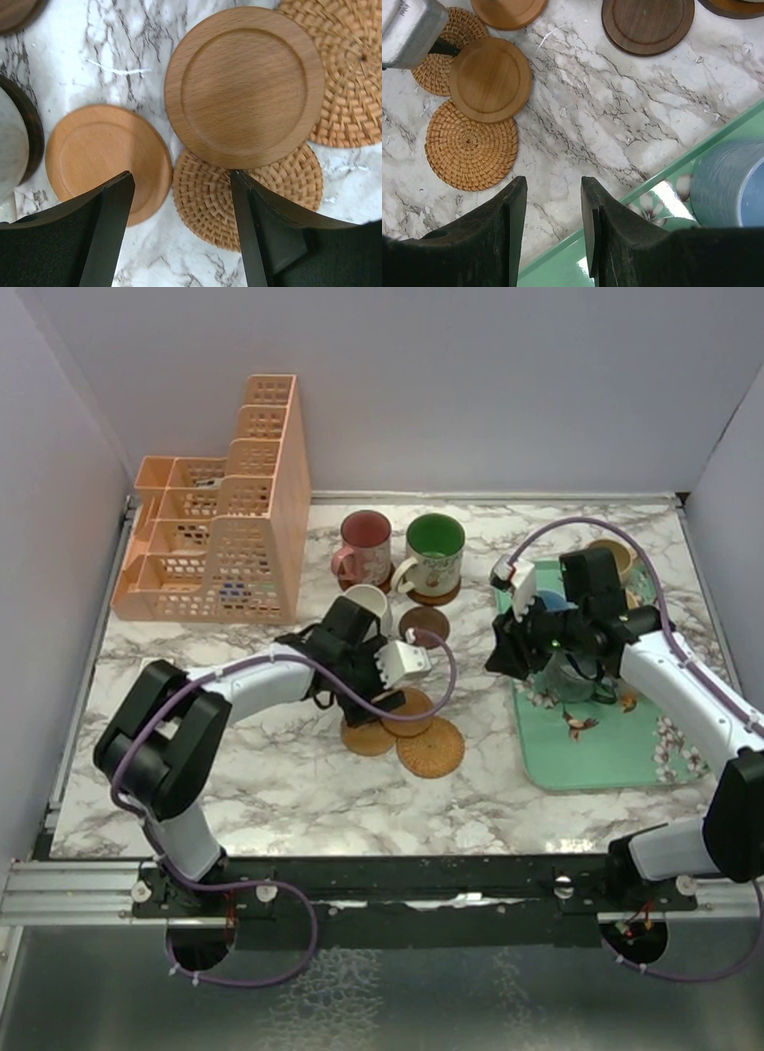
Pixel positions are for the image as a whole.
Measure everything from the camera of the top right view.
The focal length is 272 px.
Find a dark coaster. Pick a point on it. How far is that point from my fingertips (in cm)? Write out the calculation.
Where the fingertips would meet: at (553, 181), depth ≈ 14.9 cm
Dark coaster: at (647, 12), depth ≈ 26.7 cm
Forward = object depth − fingertip depth = 26.7 − 14.9 = 11.8 cm
Right of the fingertips ≈ 8.8 cm
Down from the fingertips ≈ -15.2 cm
Straight-line distance = √(forward² + right² + down²) = √(11.8² + 8.8² + (-15.2)²) = 21.2 cm
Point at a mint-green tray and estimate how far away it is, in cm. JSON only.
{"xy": [756, 115], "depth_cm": 25.4}
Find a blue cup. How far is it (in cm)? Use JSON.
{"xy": [740, 181], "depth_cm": 18.0}
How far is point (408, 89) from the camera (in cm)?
31.0
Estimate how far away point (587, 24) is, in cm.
28.1
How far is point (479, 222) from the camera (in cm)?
8.4
